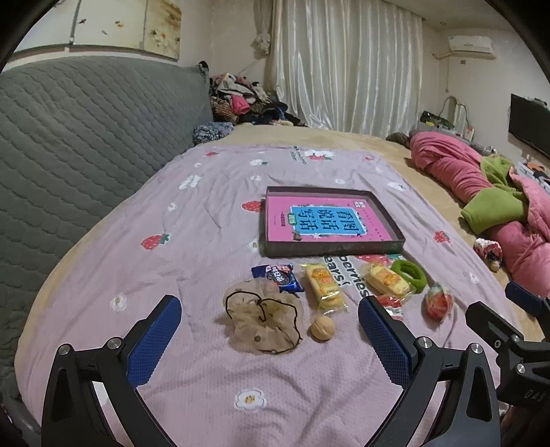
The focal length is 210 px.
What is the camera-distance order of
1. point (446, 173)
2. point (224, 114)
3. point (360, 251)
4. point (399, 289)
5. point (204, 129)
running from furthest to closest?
point (224, 114) → point (204, 129) → point (446, 173) → point (360, 251) → point (399, 289)

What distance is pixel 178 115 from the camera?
3.207 feet

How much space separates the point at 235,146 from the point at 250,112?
984 millimetres

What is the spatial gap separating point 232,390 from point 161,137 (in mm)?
1022

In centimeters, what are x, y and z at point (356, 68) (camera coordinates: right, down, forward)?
(108.9, -214.9, 194.1)

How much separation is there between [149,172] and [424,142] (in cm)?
131.5

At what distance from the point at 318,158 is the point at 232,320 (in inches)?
30.13

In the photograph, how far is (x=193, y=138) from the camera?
3.837 feet

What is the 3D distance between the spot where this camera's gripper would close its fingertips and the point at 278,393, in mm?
164

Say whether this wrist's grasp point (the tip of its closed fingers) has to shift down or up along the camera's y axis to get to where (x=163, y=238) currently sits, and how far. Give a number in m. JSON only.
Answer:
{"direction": "up", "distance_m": 0.029}

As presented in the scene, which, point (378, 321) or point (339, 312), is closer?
point (378, 321)

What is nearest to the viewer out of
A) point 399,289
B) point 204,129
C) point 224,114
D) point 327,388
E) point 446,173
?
point 327,388

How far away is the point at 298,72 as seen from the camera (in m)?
1.987

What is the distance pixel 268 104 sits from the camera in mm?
1760

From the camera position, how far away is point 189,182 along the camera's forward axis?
633mm

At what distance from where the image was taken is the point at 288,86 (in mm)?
2119

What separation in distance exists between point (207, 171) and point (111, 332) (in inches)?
23.68

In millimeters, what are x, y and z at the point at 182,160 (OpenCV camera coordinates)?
(-367, -307, 777)

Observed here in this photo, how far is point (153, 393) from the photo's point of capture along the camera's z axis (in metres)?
0.175

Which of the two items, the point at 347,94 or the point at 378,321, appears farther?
the point at 347,94

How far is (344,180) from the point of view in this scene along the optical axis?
0.671 metres

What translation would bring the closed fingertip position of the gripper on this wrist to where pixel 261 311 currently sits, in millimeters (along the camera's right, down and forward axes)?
(-13, 63, 133)

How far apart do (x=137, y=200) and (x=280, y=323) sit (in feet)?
1.771

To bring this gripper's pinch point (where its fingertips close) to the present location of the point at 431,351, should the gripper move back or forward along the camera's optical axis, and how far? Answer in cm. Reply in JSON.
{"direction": "back", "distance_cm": 7.5}

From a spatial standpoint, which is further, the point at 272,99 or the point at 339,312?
the point at 272,99

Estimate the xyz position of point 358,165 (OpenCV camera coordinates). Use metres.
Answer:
(0.369, -0.298, 0.813)

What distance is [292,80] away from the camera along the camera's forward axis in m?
2.059
